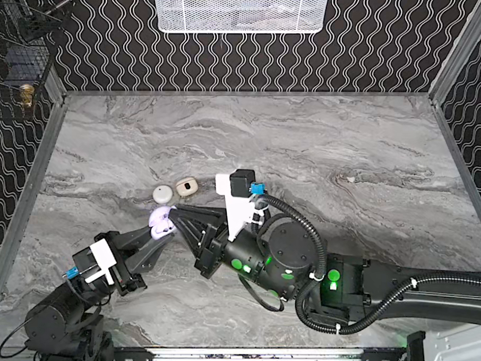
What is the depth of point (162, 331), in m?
0.809
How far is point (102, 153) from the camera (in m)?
1.098
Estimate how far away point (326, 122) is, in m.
1.161
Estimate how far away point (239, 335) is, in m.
0.804
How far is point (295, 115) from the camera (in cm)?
117.9
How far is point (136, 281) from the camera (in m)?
0.585
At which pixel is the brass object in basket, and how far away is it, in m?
(26, 89), 0.834 m
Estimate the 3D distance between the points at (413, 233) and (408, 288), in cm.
54.1
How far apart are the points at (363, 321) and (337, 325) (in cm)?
3.2
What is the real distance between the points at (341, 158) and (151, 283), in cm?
58.8
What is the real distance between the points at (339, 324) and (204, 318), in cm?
41.3
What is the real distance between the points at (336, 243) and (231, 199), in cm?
50.8
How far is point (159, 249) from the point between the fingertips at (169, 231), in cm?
3.3
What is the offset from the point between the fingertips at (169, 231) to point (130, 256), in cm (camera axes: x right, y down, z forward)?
-5.3, 3.0, -2.8
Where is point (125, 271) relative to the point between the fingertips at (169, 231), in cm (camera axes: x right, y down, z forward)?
-5.9, 5.0, -3.3
